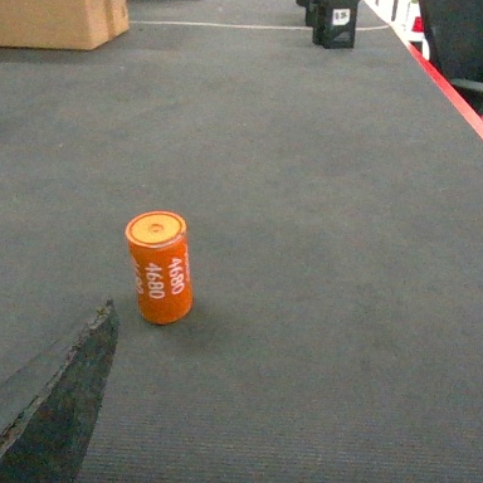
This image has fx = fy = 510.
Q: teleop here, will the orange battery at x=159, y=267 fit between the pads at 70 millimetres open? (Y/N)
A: Y
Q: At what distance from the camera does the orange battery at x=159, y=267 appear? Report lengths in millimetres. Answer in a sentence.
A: The orange battery at x=159, y=267 lies at roughly 377 millimetres from the camera.
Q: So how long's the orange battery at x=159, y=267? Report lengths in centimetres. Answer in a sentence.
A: The longest measurement of the orange battery at x=159, y=267 is around 9.0 centimetres.
